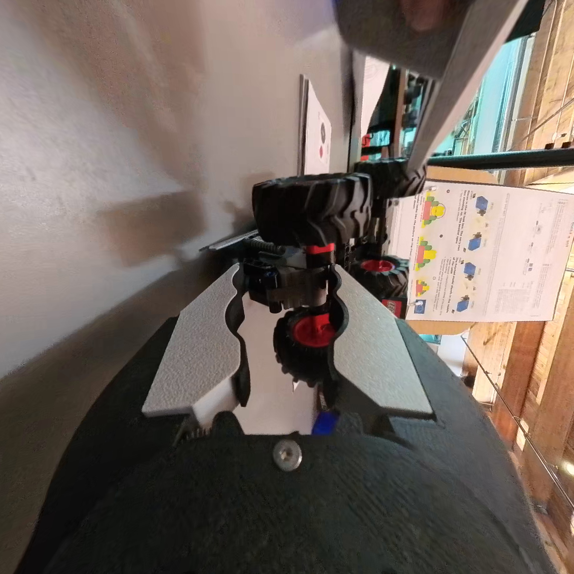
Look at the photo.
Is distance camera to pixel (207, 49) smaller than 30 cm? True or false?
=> True.
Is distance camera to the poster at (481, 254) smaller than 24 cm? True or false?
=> False.
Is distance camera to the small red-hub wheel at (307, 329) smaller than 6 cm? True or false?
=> False.
